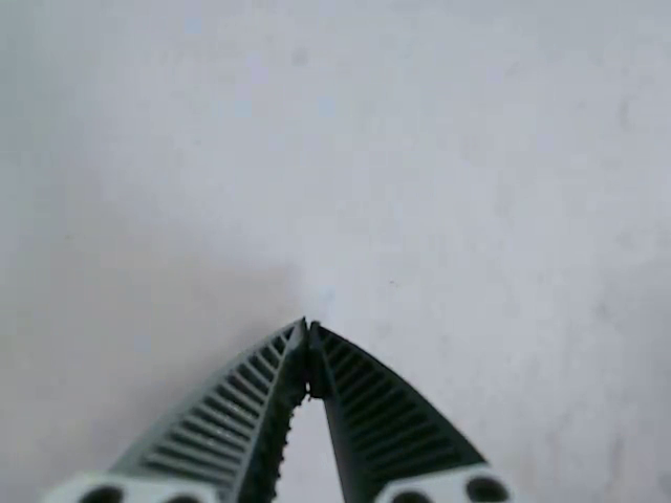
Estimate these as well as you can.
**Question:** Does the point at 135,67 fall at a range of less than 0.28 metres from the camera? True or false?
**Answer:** True.

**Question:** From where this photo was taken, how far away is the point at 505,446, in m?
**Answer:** About 0.145 metres.

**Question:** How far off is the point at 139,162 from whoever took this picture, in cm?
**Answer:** About 15.4 centimetres.

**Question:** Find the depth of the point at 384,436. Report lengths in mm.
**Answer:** About 89 millimetres.

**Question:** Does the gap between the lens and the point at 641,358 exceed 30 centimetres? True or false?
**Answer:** False.

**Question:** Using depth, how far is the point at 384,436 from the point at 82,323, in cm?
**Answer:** About 10.2 centimetres.

